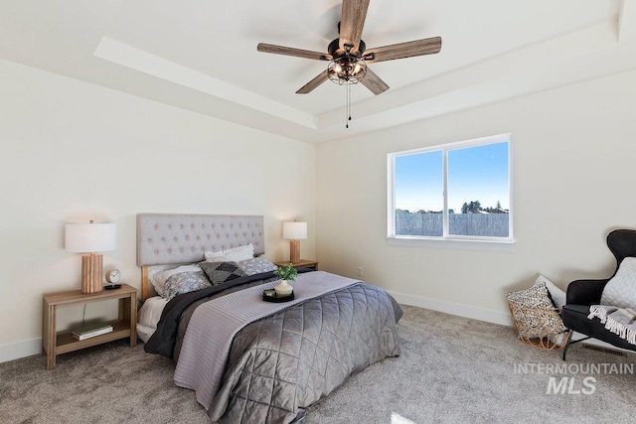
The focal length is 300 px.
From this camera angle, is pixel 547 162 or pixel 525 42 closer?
pixel 525 42

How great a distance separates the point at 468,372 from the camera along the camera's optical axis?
2398 mm

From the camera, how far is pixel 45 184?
2.76m

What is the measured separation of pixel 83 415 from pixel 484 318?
12.4 feet

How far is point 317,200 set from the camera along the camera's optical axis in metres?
5.34

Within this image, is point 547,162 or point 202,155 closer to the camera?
point 547,162

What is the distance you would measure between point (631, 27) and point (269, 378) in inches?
134

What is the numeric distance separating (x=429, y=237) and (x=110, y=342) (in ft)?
12.6

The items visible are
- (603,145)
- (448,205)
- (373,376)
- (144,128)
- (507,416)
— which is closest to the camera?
(507,416)

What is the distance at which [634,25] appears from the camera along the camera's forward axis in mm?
2104

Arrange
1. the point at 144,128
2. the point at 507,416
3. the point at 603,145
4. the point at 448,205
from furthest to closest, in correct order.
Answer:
the point at 448,205, the point at 144,128, the point at 603,145, the point at 507,416

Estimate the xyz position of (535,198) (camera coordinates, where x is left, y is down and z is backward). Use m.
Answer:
(-2.31, -0.15, -3.21)

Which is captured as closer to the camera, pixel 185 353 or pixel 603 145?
pixel 185 353

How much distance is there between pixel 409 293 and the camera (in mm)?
4195

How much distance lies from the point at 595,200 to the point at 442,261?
5.37ft

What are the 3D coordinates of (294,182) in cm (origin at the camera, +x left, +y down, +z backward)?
(39, -50, -503)

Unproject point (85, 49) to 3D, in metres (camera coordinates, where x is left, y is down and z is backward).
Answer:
(1.84, -1.29, -2.40)

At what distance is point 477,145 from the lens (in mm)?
3736

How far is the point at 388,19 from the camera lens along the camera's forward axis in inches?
89.8

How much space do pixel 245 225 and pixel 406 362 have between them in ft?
8.73

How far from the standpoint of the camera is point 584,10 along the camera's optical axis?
2.18 m

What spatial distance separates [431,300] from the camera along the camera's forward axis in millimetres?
3982

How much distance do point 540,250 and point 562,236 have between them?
0.25 meters
